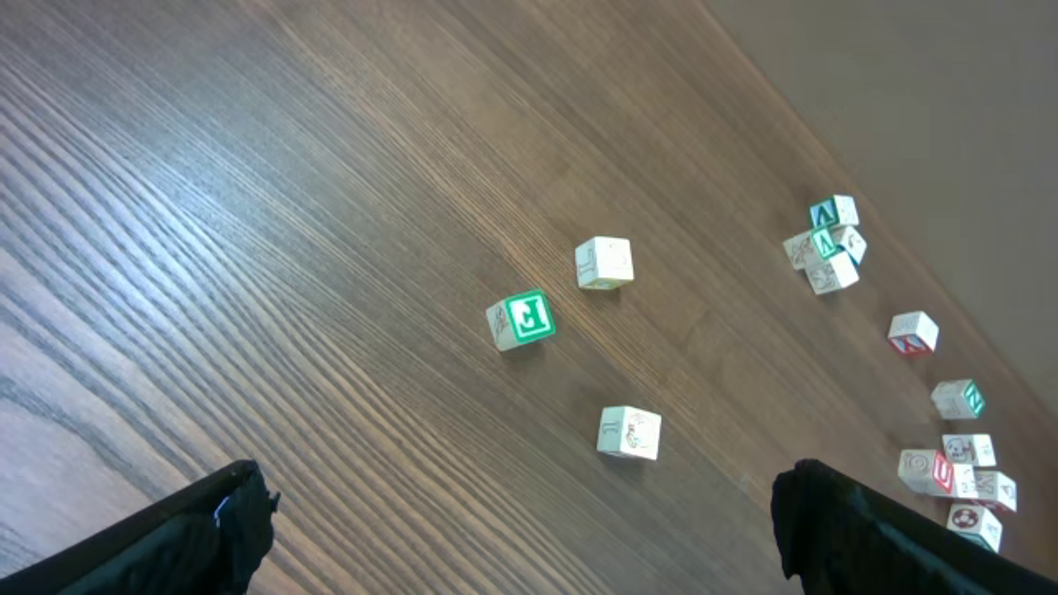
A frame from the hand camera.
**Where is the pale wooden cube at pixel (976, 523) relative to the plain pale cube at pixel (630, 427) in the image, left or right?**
Right.

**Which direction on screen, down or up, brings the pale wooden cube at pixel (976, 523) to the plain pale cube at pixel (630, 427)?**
Up.

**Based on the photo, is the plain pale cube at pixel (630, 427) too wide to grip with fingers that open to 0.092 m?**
No.

